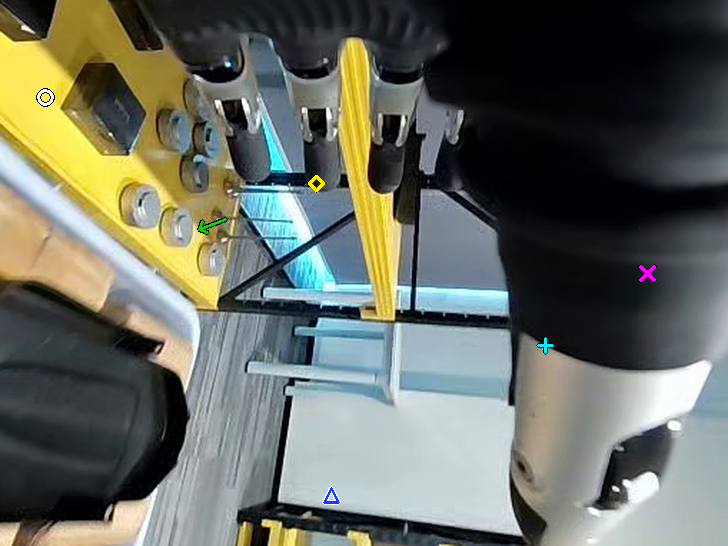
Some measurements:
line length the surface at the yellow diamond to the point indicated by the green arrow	78.2 centimeters
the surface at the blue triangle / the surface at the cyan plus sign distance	221.2 centimeters
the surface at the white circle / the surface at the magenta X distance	70.0 centimeters
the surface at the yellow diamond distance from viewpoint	19.7 centimeters
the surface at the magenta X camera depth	6.2 centimeters
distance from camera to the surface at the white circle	56.2 centimeters
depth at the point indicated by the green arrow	91.0 centimeters
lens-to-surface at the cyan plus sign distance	8.8 centimeters
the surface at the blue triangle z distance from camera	202.6 centimeters
